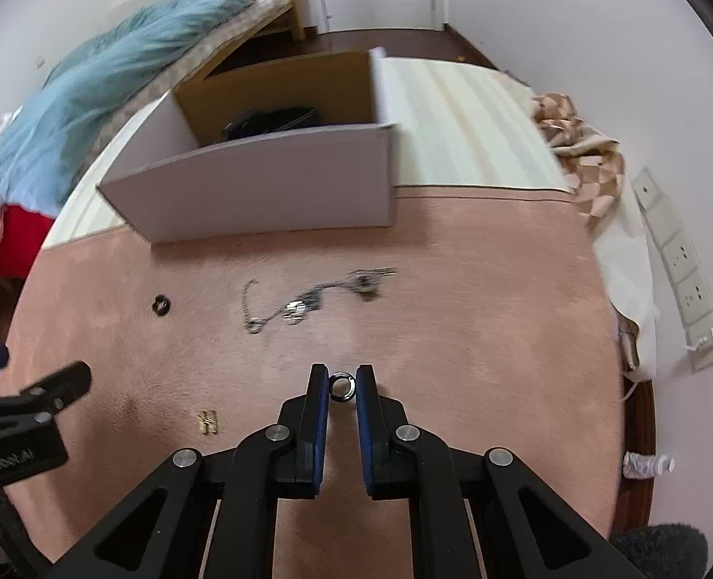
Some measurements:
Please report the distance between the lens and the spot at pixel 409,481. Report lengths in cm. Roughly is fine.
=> 6 cm.
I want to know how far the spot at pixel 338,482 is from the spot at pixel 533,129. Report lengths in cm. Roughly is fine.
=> 32 cm.
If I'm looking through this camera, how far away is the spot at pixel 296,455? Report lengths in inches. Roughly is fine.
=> 3 in.
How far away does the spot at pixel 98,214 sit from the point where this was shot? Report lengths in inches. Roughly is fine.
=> 9 in.
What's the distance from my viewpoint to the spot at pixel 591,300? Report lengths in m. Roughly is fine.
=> 0.15 m.
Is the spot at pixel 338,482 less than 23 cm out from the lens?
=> Yes.
